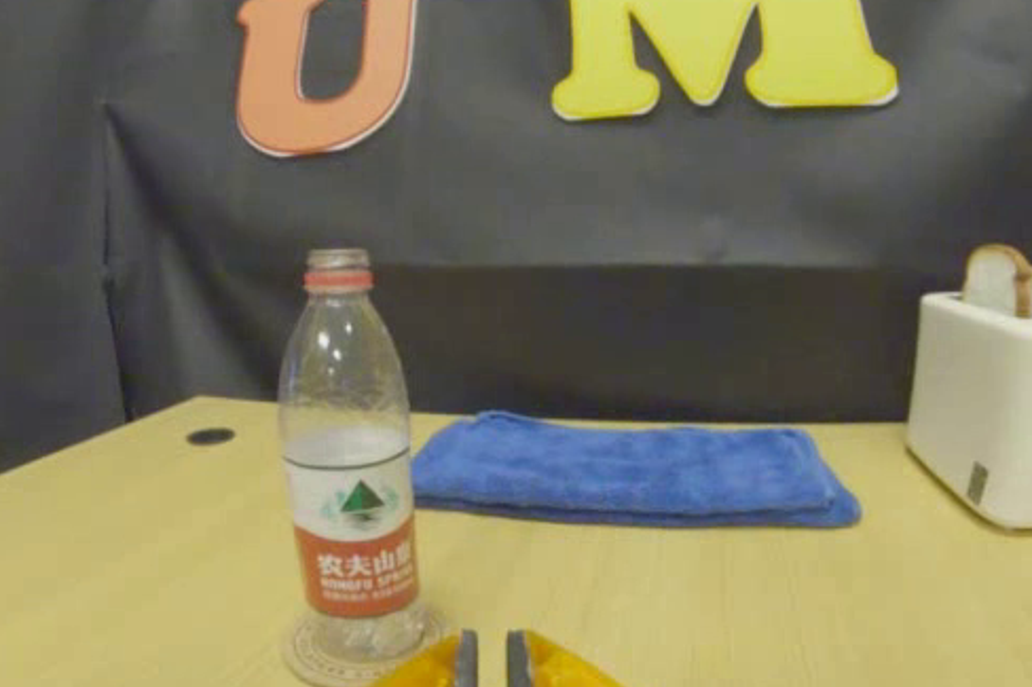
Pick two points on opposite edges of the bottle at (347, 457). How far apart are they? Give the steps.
Actual size: about 5.9 cm
Edges: (285, 463), (409, 452)
Apparent size = sqrt((409 - 285)^2 + (463 - 452)^2) = 124 px
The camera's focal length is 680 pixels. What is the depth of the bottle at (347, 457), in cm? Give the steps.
Depth = focal length * actual size / apparent size = 680 * 5.9 / 124 = 32.4 cm
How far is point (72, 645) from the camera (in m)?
0.30
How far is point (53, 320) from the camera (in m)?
0.86
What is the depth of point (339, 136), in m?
0.82
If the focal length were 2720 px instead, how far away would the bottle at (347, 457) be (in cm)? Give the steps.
Depth = focal length * actual size / apparent size = 2720 * 5.9 / 124 = 129.4 cm
